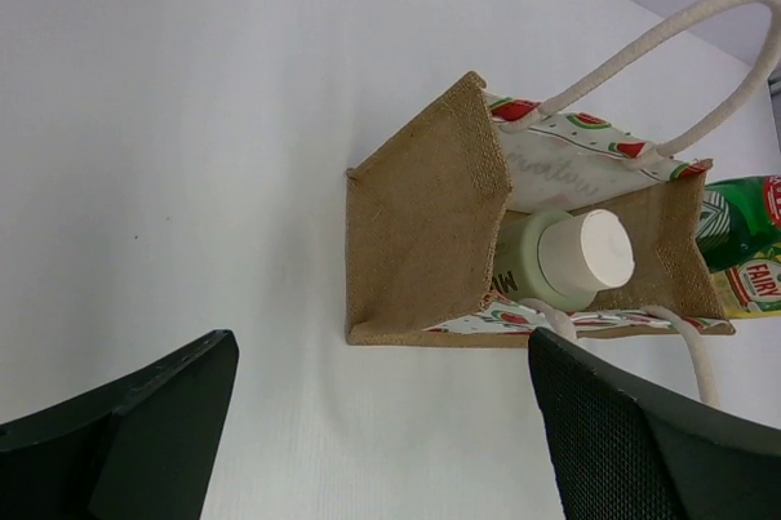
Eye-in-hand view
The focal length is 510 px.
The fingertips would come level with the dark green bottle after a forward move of 22.6 cm.
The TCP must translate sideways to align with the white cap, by 11.7 cm to the right.
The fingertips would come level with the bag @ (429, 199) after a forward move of 14.9 cm.
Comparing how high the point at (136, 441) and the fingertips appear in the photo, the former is lower.
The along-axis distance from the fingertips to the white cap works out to 11.4 cm.
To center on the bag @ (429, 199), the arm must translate right.
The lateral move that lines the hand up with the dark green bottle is 30.3 cm to the right.
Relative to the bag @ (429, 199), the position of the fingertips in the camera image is lower.
